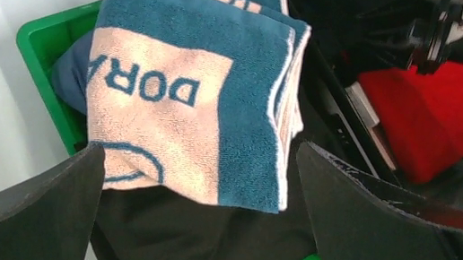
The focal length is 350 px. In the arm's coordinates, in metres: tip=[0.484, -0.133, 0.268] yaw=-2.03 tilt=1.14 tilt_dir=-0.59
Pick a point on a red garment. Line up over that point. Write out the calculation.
Red garment: pixel (434, 117)
Where the gripper would land: (156, 162)
Gap right in the picture ~ 0.361 m
Gap up in the picture ~ 0.066 m
Picture right, in the arm's axes = (cos(yaw), sin(yaw)) = (cos(-2.03), sin(-2.03)) = (-0.443, -0.896)
Picture up, in the arm's axes = (-sin(yaw), cos(yaw)) = (0.896, -0.443)
Move = gap right * picture right + gap up * picture up = 0.361 * (-0.443, -0.896) + 0.066 * (0.896, -0.443) = (-0.101, -0.353) m
Goal = tip + move = (0.484, -0.133) + (-0.101, -0.353) = (0.383, -0.486) m
Distance to move = sqrt((-0.101)**2 + (-0.353)**2) = 0.367 m
Lined up already (within 0.02 m)? 0.367 >= 0.02, so no
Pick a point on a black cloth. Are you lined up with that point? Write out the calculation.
Black cloth: pixel (194, 258)
Where the gripper would land: (156, 162)
Gap right in the picture ~ 0.043 m
Gap up in the picture ~ -0.079 m
Picture right, in the arm's axes = (cos(yaw), sin(yaw)) = (cos(-2.03), sin(-2.03)) = (-0.443, -0.896)
Picture up, in the arm's axes = (-sin(yaw), cos(yaw)) = (0.896, -0.443)
Move = gap right * picture right + gap up * picture up = 0.043 * (-0.443, -0.896) + (-0.079) * (0.896, -0.443) = (-0.090, -0.004) m
Goal = tip + move = (0.484, -0.133) + (-0.090, -0.004) = (0.394, -0.137) m
Distance to move = sqrt((-0.090)**2 + (-0.004)**2) = 0.090 m
Lined up (within 0.02 m)? 0.090 >= 0.02, so no
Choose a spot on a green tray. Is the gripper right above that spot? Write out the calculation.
Green tray: pixel (44, 39)
Where the gripper would land: (156, 162)
Gap right in the picture ~ -0.100 m
Gap up in the picture ~ 0.123 m
Picture right, in the arm's axes = (cos(yaw), sin(yaw)) = (cos(-2.03), sin(-2.03)) = (-0.443, -0.896)
Picture up, in the arm's axes = (-sin(yaw), cos(yaw)) = (0.896, -0.443)
Move = gap right * picture right + gap up * picture up = -0.100 * (-0.443, -0.896) + 0.123 * (0.896, -0.443) = (0.155, 0.035) m
Goal = tip + move = (0.484, -0.133) + (0.155, 0.035) = (0.639, -0.098) m
Distance to move = sqrt(0.155**2 + 0.035**2) = 0.159 m
Lined up (within 0.02 m)? 0.159 >= 0.02, so no
